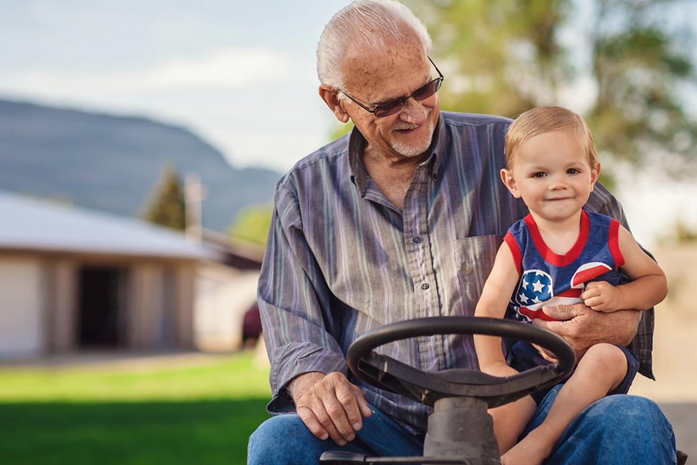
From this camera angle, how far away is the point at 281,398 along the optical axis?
201 centimetres

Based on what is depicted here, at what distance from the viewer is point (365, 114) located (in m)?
2.19

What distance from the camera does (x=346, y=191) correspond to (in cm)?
226

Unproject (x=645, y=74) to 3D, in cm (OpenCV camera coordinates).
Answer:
(593, -316, 1531)

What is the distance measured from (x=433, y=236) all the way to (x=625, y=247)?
51 cm

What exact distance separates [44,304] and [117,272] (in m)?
2.94

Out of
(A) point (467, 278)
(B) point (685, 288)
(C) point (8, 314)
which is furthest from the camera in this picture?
(C) point (8, 314)

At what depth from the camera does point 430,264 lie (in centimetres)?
208

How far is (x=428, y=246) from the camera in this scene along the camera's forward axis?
211 cm

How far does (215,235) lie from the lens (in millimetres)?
46130

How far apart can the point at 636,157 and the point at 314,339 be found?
47.9 ft

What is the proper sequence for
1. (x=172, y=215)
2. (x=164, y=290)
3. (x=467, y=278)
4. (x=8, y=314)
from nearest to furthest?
(x=467, y=278), (x=8, y=314), (x=164, y=290), (x=172, y=215)

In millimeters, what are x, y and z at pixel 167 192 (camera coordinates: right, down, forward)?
(-16570, -3709, 69491)

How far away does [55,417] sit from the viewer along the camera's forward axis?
8.25 metres

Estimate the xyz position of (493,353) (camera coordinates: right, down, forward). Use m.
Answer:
(0.35, 0.29, 1.83)

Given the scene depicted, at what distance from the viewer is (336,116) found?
94.1 inches

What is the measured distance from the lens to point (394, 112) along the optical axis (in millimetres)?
2123

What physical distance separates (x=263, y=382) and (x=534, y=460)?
34.0ft

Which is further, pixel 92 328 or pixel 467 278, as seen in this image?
pixel 92 328

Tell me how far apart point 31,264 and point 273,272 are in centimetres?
1753

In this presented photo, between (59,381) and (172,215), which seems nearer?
(59,381)

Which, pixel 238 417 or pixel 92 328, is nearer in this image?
pixel 238 417

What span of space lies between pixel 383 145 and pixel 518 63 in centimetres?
1356
